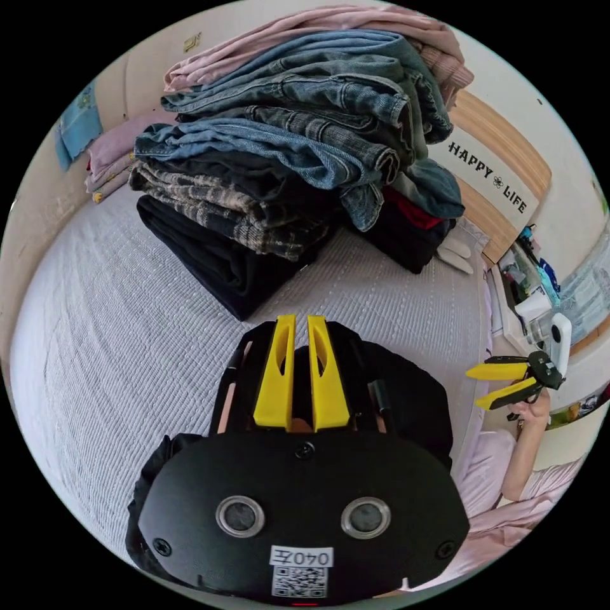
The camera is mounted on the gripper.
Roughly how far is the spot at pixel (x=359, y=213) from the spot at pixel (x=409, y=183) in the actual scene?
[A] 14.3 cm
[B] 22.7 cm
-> B
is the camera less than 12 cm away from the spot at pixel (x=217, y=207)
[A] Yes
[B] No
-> B
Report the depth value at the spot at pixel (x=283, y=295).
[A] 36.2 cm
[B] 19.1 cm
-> A
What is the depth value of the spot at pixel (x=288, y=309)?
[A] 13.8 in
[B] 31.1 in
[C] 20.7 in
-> A
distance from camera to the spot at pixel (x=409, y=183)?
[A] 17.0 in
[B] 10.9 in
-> B
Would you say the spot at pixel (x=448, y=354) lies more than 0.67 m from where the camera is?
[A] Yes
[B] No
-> B
